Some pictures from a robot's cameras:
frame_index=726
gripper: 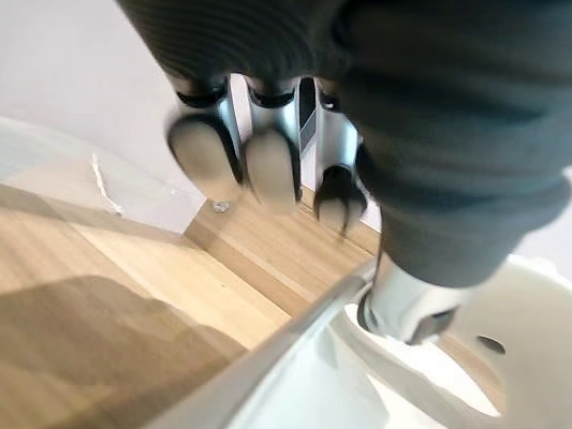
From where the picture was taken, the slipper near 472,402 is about 13.7 centimetres away.
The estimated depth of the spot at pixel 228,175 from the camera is 9.9 centimetres.
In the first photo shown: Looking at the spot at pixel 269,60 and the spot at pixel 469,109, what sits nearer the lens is the spot at pixel 469,109.
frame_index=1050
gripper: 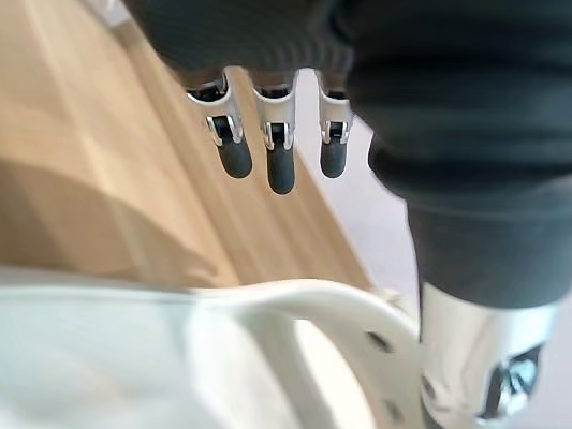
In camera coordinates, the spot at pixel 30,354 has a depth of 8.8 centimetres.
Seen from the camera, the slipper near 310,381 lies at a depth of 16.3 centimetres.
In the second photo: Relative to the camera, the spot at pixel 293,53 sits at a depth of 7.0 centimetres.
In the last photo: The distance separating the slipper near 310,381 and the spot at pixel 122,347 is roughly 9.9 centimetres.
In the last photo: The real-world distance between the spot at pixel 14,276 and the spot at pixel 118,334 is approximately 3.2 centimetres.
